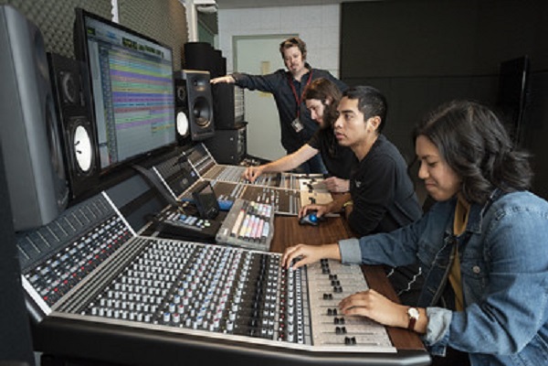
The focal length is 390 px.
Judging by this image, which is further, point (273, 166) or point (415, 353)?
point (273, 166)

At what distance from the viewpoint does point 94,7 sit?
1536 millimetres

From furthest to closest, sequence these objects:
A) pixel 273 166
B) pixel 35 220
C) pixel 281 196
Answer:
pixel 273 166
pixel 281 196
pixel 35 220

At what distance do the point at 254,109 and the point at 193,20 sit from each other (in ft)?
8.06

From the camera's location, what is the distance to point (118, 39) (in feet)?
3.76

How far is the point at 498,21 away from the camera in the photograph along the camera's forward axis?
4.50 m

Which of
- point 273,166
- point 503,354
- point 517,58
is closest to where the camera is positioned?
point 503,354

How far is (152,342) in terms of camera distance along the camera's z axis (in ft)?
2.24

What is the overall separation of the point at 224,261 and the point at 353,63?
4.42 meters

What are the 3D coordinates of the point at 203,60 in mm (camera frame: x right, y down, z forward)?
(-466, -803, 2561)

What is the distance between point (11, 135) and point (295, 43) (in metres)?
2.41

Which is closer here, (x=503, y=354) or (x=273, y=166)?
(x=503, y=354)

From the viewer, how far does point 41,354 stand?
30.9 inches

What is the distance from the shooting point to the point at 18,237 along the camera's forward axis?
0.75m

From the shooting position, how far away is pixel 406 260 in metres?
1.13

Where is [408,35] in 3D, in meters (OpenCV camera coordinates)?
(1.63, -1.79, 4.72)

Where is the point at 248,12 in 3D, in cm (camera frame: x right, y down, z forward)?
(-32, -219, 499)

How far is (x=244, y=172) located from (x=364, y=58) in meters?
3.44

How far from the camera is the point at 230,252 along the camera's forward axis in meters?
1.02

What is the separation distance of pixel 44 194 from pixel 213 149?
1.81 meters

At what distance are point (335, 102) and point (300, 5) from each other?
3225 millimetres

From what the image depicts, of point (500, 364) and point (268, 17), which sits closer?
point (500, 364)

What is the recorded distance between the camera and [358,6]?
4.73 meters
